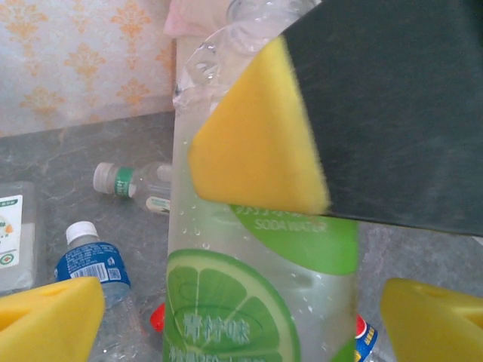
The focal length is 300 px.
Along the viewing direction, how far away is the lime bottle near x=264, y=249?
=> The lime bottle near x=264, y=249 sits 7.4 centimetres from the camera.
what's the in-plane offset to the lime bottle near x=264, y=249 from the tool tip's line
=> The planar move that aligns the end effector with the lime bottle near x=264, y=249 is 0.6 centimetres to the right and 2.5 centimetres up.
